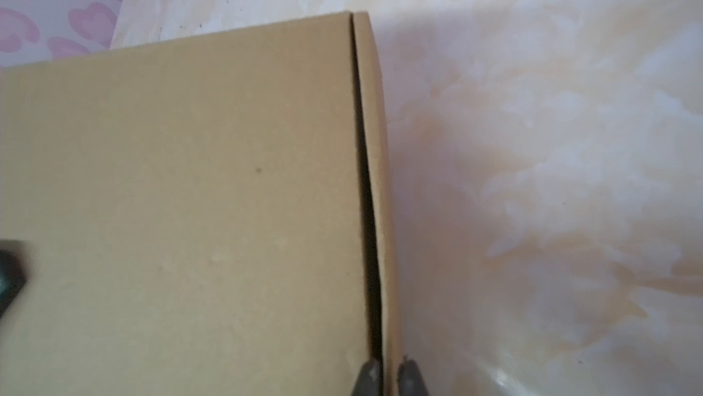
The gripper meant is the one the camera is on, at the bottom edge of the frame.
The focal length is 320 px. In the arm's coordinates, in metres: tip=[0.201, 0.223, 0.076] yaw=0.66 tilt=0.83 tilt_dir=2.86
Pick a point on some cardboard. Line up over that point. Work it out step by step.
Cardboard: pixel (185, 197)
Going straight down, the gripper lands at: (468, 334)
Gap right in the picture ~ -0.069 m
Gap up in the picture ~ 0.052 m
Picture right, in the arm's axes = (cos(yaw), sin(yaw)) = (cos(0.66), sin(0.66)) = (0.790, 0.613)
Picture up, in the arm's axes = (-sin(yaw), cos(yaw)) = (-0.613, 0.790)
Move = gap right * picture right + gap up * picture up = -0.069 * (0.790, 0.613) + 0.052 * (-0.613, 0.790) = (-0.086, -0.001) m
New position = tip + move = (0.201, 0.223) + (-0.086, -0.001) = (0.115, 0.222) m
Length of the move = sqrt((-0.086)**2 + (-0.001)**2) = 0.086 m
Lined up to begin with (within 0.02 m)? 0.086 >= 0.02, so no
